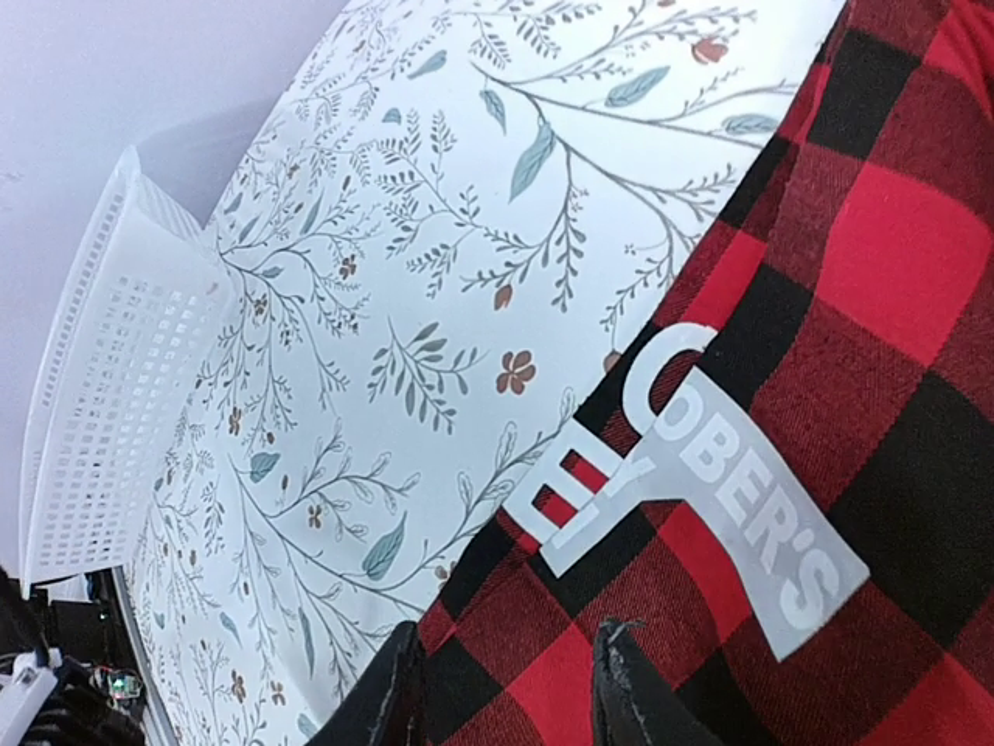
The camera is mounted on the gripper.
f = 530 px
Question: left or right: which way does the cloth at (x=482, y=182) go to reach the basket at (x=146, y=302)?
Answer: Left.

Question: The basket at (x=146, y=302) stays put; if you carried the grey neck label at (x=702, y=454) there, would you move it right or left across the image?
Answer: Left.

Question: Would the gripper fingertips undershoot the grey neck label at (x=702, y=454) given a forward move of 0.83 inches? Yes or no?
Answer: Yes.

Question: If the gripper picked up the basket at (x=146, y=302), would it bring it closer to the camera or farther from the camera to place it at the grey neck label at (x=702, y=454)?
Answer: Closer.

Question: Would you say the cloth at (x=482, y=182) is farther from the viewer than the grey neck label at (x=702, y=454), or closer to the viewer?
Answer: Farther.

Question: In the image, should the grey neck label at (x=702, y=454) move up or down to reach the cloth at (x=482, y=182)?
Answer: Up.

